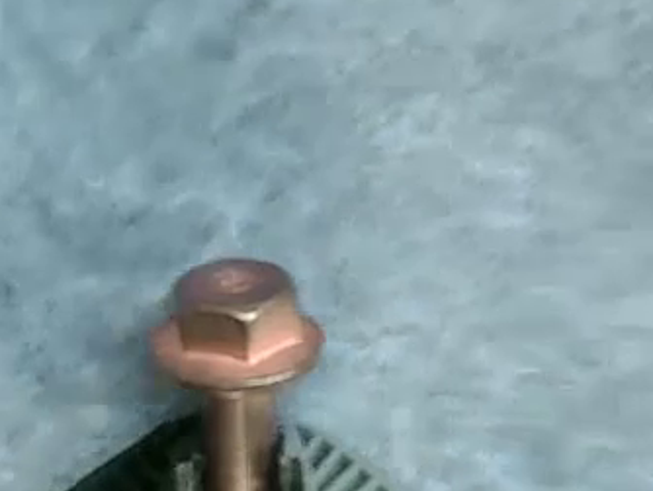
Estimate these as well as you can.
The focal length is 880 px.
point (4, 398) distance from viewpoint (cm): 12.7
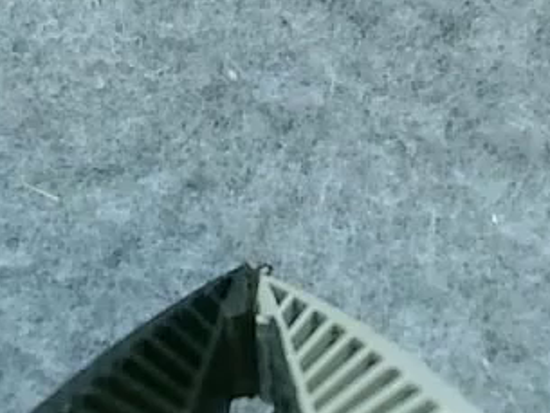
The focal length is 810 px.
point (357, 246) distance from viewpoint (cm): 14.0
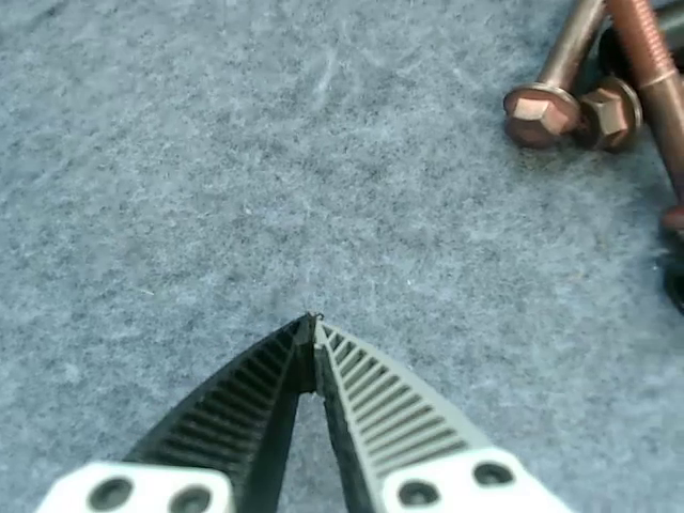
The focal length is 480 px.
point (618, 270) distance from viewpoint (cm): 13.6
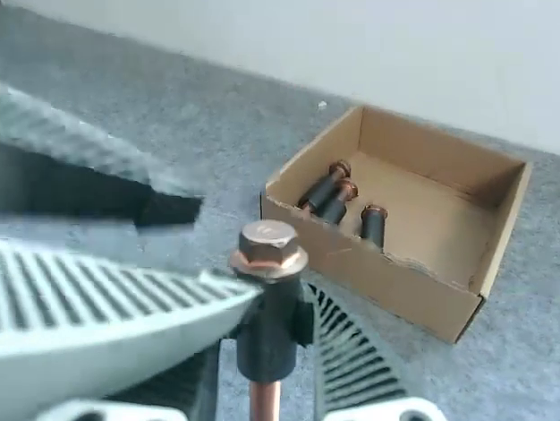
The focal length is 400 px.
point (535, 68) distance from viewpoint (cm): 39.0
